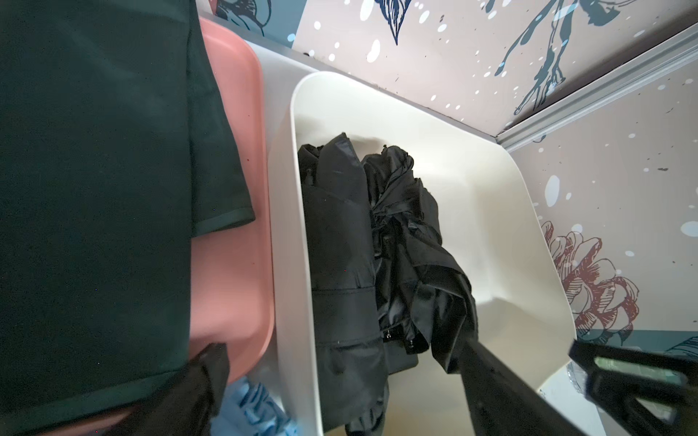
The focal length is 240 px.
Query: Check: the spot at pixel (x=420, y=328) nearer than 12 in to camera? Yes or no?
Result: yes
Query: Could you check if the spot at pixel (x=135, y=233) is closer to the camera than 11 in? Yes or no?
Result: yes
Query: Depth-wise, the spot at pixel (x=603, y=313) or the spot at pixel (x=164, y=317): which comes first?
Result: spot at pixel (x=164, y=317)
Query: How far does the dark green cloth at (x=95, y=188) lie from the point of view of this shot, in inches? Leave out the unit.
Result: 5.5
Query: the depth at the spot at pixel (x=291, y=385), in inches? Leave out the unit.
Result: 5.5
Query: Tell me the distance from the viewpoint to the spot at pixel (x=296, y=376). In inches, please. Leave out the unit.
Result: 5.2
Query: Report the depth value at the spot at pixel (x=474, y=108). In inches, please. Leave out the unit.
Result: 20.6
